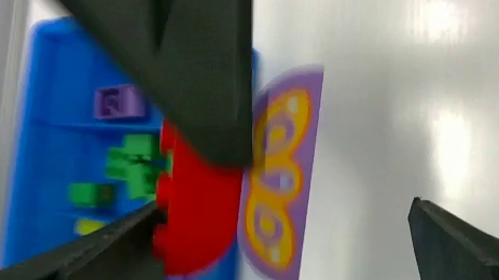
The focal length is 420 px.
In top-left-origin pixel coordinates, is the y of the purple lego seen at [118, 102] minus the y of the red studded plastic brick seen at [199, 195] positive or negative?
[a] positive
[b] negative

b

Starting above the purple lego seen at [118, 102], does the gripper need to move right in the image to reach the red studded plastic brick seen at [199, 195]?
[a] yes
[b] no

a

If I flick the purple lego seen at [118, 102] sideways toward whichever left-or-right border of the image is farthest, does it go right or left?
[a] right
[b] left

a

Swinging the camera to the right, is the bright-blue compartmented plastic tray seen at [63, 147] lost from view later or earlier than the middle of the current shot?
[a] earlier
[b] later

a

